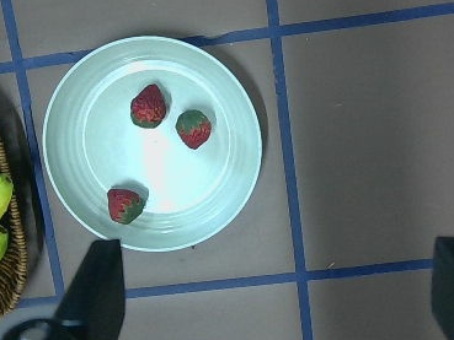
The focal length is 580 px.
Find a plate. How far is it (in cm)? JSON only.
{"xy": [96, 152], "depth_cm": 54.0}
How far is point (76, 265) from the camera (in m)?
0.567
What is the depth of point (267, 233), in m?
0.552
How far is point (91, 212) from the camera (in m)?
0.543
